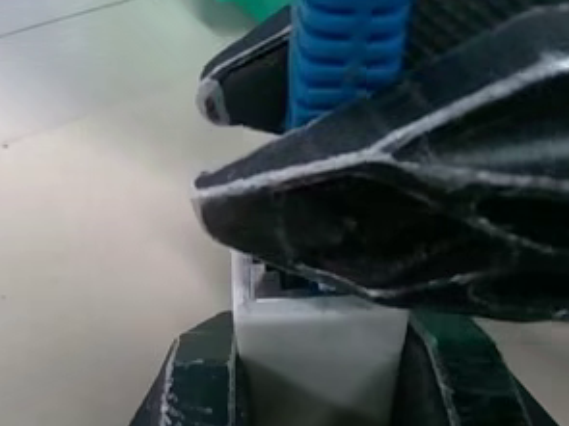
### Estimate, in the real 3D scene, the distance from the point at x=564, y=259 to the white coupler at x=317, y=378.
approx. 3.2 centimetres

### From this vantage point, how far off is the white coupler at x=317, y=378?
approx. 8.0 centimetres

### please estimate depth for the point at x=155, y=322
approx. 11.5 centimetres

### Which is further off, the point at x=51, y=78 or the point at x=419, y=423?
the point at x=51, y=78

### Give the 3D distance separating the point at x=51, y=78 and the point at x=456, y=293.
approx. 12.3 centimetres

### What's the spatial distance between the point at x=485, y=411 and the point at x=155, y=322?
approx. 6.1 centimetres

